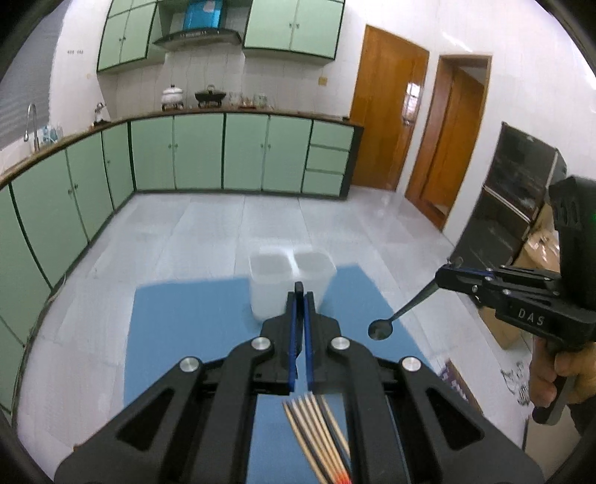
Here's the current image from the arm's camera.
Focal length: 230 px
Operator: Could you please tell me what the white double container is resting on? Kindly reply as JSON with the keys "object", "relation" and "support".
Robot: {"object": "white double container", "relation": "on", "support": "blue surface"}
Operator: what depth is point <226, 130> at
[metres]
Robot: 1.690 m
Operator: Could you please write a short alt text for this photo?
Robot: Black grippers work over a blue surface in a kitchen with green cabinets.
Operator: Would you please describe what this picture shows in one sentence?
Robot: A wide-angle view of a kitchen with pale green cabinets and wooden doors shows a black gripper over a blue surface with a white double container and several thin sticks, while a hand on the right holds another black gripper with a dark ladle-like utensil.
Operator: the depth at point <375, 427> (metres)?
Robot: 0.041 m
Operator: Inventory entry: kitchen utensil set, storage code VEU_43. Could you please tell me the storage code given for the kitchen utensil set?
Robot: The storage code for the kitchen utensil set is VEU_43.
